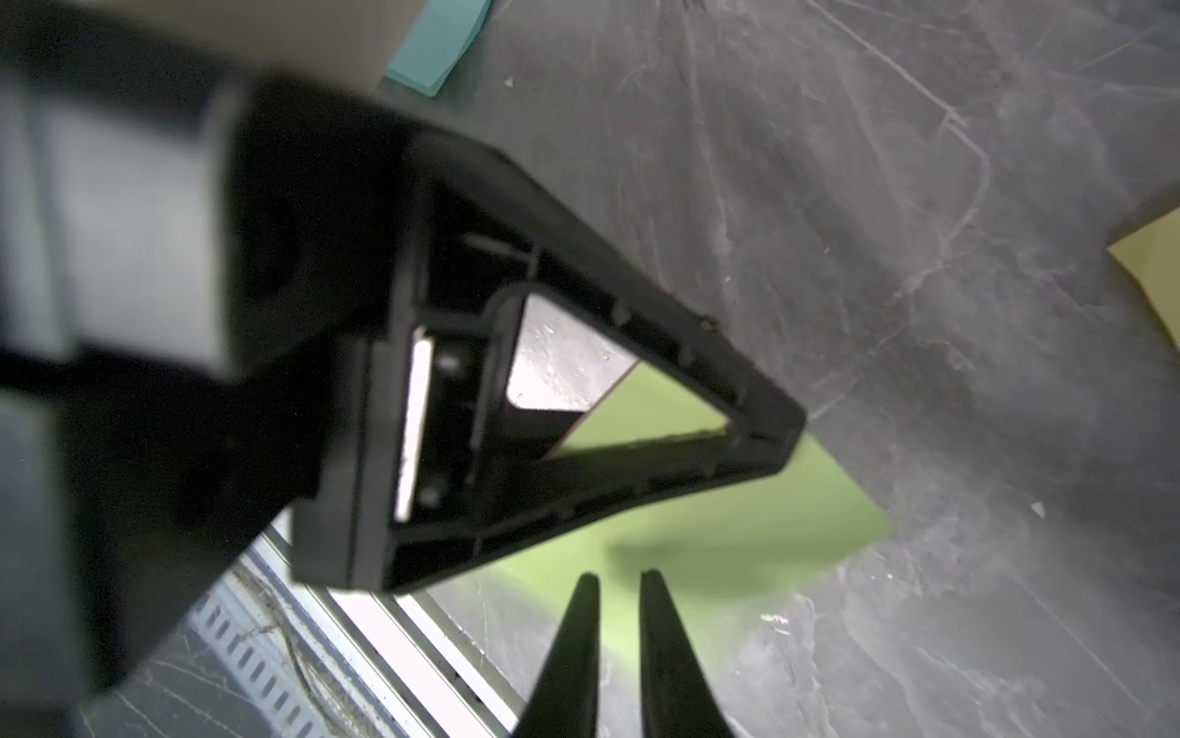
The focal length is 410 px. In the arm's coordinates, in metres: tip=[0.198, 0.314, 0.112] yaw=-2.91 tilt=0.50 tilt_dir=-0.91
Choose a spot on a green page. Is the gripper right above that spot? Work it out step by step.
Green page: pixel (739, 542)
Spot straight below the gripper: (608, 595)
Offset right in the image ≈ 0.029 m
Offset up in the image ≈ 0.012 m
Image right, in the arm's axes = (cos(yaw), sin(yaw)) = (cos(-2.91), sin(-2.91)) = (-0.973, -0.230)
Image up, in the arm's axes = (-sin(yaw), cos(yaw)) = (0.230, -0.973)
Move = offset right * image right + offset up * image up = 0.029 * (-0.973, -0.230) + 0.012 * (0.230, -0.973) = (-0.025, -0.018) m
Target = tip + move = (0.198, 0.314) + (-0.025, -0.018) = (0.173, 0.296) m
Length of the move = sqrt((-0.025)^2 + (-0.018)^2) = 0.031 m
Lined up (within 0.02 m)? 0.031 >= 0.02, so no
